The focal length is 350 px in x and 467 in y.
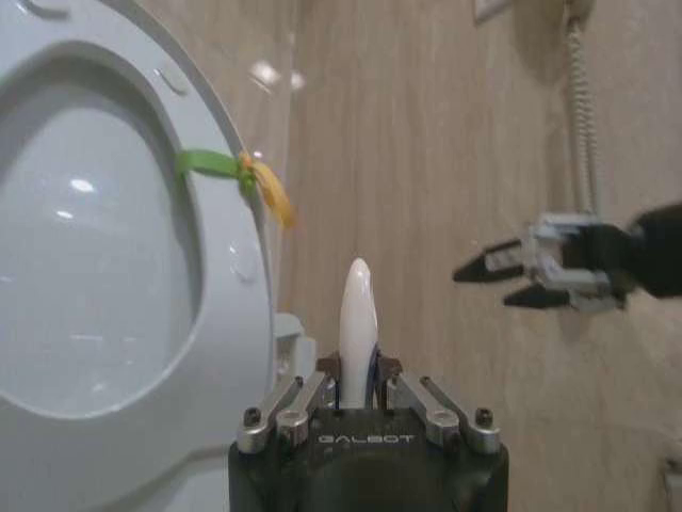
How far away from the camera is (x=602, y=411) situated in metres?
0.446

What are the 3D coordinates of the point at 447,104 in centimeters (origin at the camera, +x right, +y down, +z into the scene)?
(21.4, -23.6, 70.1)

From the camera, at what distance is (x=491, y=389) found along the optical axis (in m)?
0.542

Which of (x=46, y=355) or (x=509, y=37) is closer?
(x=46, y=355)

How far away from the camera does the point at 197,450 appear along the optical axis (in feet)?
1.155

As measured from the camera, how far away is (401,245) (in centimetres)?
70.9

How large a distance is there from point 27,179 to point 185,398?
0.232m

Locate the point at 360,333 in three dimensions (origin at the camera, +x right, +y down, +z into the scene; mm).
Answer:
(9, 29, 180)

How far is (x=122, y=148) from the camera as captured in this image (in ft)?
1.390

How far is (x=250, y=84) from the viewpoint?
0.954 meters

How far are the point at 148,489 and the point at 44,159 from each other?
0.915 feet

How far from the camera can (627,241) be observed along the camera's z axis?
0.249m

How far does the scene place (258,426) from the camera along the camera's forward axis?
0.393 feet

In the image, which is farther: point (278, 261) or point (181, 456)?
point (278, 261)

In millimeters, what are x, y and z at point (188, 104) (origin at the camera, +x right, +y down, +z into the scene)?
(-212, -158, 472)

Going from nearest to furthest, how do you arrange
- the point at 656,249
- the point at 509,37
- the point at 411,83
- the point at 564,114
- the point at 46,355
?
the point at 656,249
the point at 46,355
the point at 564,114
the point at 509,37
the point at 411,83

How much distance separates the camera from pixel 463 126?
667 millimetres

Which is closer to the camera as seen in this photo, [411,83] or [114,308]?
[114,308]

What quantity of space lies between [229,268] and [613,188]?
53.3 cm

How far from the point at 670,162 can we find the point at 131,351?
2.255 ft

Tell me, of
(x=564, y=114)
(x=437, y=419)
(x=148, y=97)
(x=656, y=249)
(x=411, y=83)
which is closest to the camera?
(x=437, y=419)

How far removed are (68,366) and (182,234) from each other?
0.154 metres

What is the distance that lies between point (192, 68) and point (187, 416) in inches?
15.26
